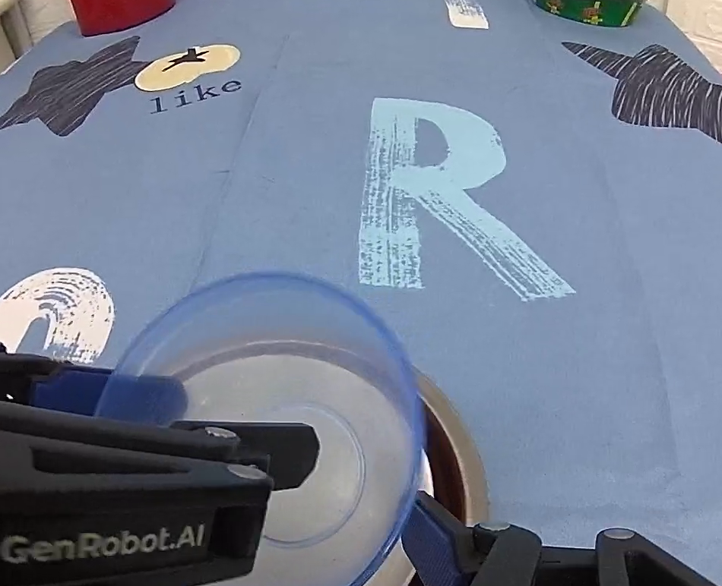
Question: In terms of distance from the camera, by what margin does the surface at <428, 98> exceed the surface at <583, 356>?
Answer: ~17 cm

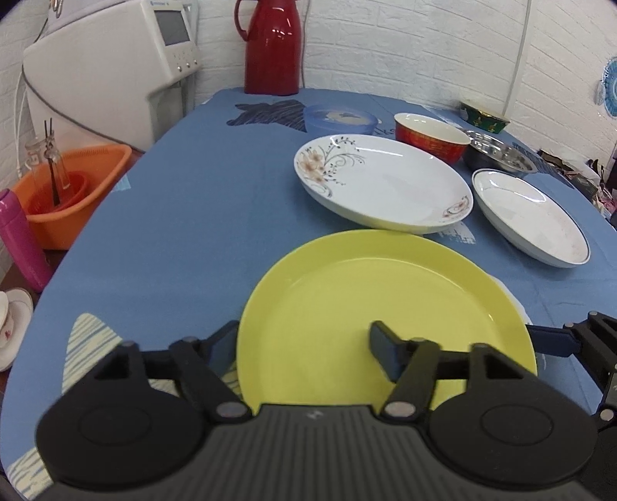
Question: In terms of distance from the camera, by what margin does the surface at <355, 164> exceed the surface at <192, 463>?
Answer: ~27 cm

